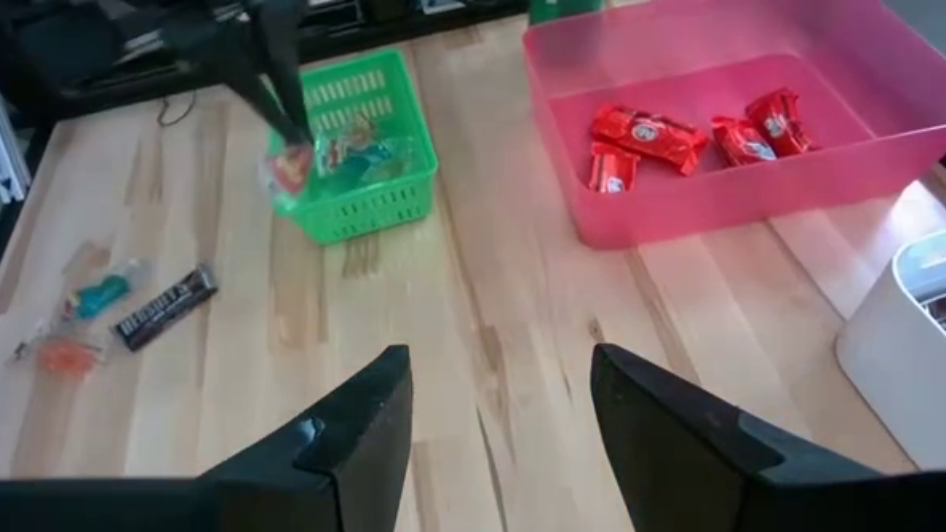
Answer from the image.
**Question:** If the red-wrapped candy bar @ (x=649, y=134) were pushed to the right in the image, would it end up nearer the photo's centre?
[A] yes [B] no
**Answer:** B

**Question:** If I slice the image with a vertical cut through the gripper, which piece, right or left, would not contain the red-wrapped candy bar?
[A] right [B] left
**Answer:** B

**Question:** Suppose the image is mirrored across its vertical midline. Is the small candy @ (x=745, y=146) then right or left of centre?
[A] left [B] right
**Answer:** A

